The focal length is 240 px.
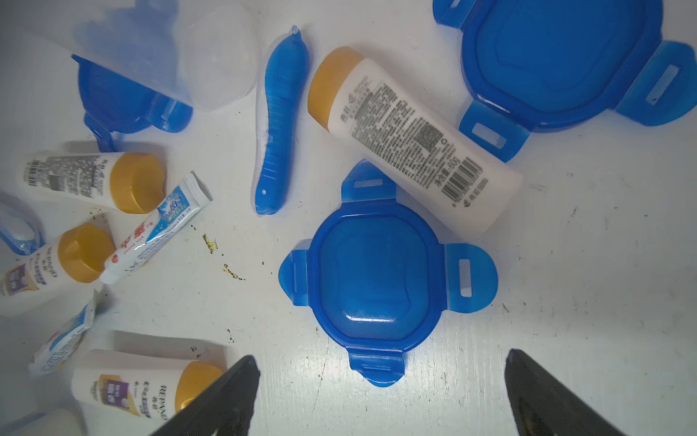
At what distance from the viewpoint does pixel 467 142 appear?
11.8 cm

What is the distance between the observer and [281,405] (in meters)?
0.167

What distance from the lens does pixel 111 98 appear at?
0.616 feet

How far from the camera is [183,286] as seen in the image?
185 mm

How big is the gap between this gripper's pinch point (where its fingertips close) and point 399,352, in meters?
0.047

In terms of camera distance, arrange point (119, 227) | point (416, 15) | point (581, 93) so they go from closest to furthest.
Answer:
point (581, 93) → point (416, 15) → point (119, 227)

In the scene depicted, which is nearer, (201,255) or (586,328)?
(586,328)

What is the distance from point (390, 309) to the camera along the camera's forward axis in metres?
0.137

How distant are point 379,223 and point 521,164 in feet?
0.267

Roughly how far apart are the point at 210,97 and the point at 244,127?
32 millimetres

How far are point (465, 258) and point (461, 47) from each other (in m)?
0.110

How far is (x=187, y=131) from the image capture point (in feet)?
0.600

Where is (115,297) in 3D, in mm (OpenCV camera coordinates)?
(-209, 53, 201)

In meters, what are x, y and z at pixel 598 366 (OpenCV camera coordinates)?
(0.118, 0.066, 0.124)

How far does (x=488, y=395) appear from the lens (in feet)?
0.237

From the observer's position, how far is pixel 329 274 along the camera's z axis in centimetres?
14.7

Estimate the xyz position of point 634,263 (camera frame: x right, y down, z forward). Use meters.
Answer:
(0.133, 0.016, 0.120)

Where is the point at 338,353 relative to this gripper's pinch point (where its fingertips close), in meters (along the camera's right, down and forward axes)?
(-0.019, 0.025, 0.062)

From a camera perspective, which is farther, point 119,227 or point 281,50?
point 119,227

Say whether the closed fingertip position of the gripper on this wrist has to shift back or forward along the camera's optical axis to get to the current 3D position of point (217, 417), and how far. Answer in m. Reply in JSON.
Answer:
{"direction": "back", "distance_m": 0.021}

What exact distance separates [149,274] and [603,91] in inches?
12.23

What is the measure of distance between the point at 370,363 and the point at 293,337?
5.6 cm

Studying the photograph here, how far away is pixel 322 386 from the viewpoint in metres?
0.160

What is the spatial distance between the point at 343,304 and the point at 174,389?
0.134 metres

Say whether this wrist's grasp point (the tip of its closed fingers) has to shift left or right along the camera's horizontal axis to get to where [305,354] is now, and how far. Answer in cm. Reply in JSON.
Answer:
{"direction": "left", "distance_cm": 4.2}

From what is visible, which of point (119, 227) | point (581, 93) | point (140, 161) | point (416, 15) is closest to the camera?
point (581, 93)
